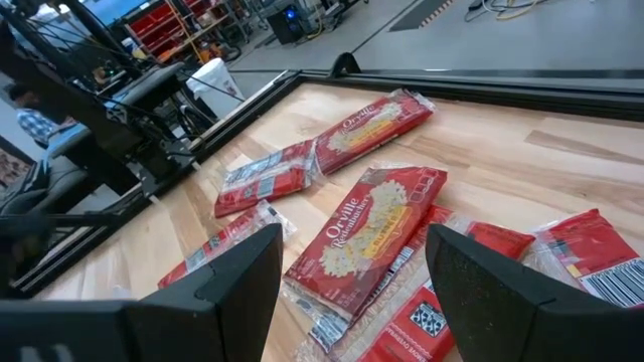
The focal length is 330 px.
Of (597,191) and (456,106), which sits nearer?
(597,191)

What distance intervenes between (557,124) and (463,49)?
275.9 cm

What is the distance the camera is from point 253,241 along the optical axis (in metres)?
0.089

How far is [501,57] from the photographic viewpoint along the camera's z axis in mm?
2389

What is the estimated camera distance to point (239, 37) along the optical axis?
219.36 inches

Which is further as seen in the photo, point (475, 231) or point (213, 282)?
point (475, 231)

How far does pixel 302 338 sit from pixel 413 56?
3.142 m

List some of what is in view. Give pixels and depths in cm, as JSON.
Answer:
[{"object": "wide packet", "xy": [368, 237], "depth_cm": 30.5}]

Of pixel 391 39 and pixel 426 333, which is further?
pixel 391 39

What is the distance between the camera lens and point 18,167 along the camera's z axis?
4.148 metres

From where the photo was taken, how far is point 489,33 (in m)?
2.721

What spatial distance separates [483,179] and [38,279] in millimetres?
818

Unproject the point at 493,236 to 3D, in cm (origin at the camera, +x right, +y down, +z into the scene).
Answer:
(12.5, 4.0, 24.4)

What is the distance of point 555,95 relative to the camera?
1.087 ft

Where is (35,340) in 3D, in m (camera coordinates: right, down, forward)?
(-0.031, 0.017, 0.035)

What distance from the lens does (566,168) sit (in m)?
0.284

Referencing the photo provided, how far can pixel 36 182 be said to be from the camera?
3.122 ft

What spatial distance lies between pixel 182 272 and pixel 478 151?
38.9cm
